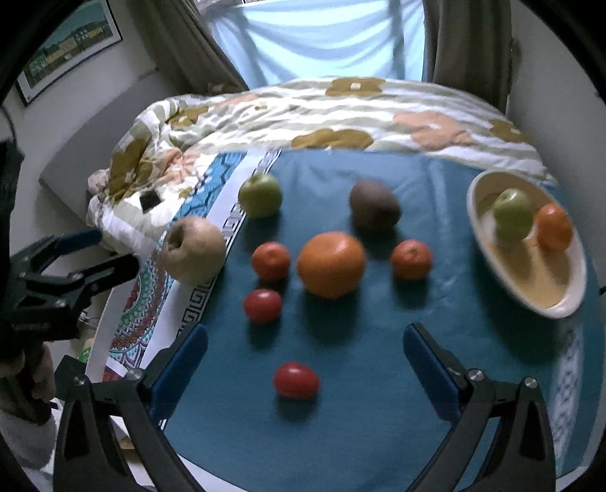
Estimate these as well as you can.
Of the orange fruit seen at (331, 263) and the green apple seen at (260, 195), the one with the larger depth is the green apple.
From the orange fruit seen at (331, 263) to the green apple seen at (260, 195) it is 11.7 cm.
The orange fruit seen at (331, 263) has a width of 5.3 cm.
